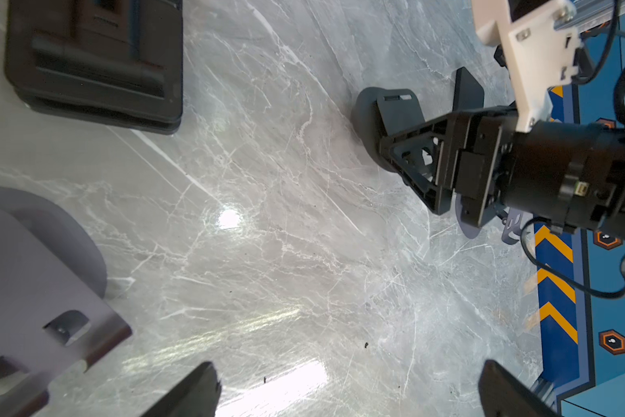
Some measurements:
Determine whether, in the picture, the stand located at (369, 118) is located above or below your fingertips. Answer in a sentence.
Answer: The stand located at (369, 118) appears above the fingertips in the picture.
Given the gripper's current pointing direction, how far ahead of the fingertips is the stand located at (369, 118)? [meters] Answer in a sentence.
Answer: Counting only the direction the gripper points, the stand located at (369, 118) is ahead of the jaw tips by 0.191 m.
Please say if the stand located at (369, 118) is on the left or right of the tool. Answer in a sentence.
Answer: Relative to the end effector, the stand located at (369, 118) falls on the right.
